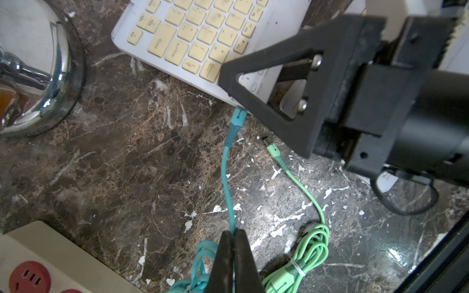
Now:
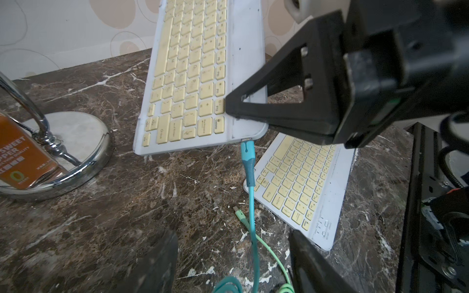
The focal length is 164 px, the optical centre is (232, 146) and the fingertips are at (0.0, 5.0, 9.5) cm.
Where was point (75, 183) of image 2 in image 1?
[60, 111]
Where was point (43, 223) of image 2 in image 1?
[50, 160]
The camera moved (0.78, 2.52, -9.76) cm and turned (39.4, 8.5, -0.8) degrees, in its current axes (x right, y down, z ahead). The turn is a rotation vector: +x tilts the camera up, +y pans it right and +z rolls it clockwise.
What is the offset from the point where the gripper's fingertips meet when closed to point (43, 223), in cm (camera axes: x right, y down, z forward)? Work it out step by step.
Match in image 1: (50, 160)
Lens distortion: small
With the camera's turn undone = (50, 160) rotated by (-39.4, -8.5, 0.8) degrees = (-128, 329)
Parallax in x = -128 − 43 = -171 px
Pixels from centre = -128 − 232 = -360 px
Depth = (focal length × move right − pixels from centre × move ahead) ÷ parallax = (164 × 0.78 − (-360) × (-9.76)) ÷ (-171) = (127.92 − 3513.6) ÷ (-171) = -3385.68 ÷ (-171) = 19.8 cm
Right of the camera ≈ -23.0 cm
Down from the camera ≈ 8.7 cm
Offset = (right, down, depth) − fingertips = (-23.0, 8.7, 19.8) − (0.0, 5.0, 9.5) = (-23.0, 3.7, 10.3) cm
Between the fingers? no
